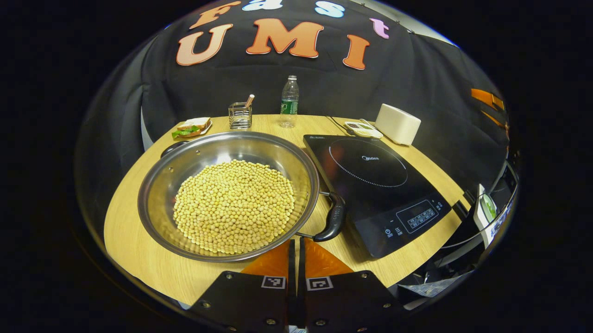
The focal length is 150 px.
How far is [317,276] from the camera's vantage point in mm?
73

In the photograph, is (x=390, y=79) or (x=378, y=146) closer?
(x=378, y=146)

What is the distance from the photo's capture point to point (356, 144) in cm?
36.3

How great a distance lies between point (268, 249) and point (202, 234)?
113 mm

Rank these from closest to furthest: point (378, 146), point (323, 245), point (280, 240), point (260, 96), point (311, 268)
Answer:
point (311, 268) < point (280, 240) < point (323, 245) < point (378, 146) < point (260, 96)

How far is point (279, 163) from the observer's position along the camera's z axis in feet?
0.901

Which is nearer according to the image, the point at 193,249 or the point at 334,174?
the point at 193,249

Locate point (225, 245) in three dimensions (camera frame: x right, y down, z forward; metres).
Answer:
(-0.089, 0.108, 0.146)

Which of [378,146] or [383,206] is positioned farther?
[378,146]

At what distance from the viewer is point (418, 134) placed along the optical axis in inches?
31.63

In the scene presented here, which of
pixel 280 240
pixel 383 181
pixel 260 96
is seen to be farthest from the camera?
pixel 260 96

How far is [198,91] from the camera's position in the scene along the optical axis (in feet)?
1.817

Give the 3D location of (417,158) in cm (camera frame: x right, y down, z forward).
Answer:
(52.0, -5.4, 47.8)

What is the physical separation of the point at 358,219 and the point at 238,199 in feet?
0.593

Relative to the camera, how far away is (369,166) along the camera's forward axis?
0.928 ft

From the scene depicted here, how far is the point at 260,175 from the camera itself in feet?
0.851

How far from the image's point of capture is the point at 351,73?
2.098 feet

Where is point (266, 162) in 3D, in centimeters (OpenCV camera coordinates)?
(-5.9, -1.5, 28.4)

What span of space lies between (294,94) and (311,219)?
1.510 ft

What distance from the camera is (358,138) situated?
1.305 feet

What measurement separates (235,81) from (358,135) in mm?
654

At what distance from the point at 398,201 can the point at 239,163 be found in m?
0.309

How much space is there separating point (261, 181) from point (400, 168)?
309mm
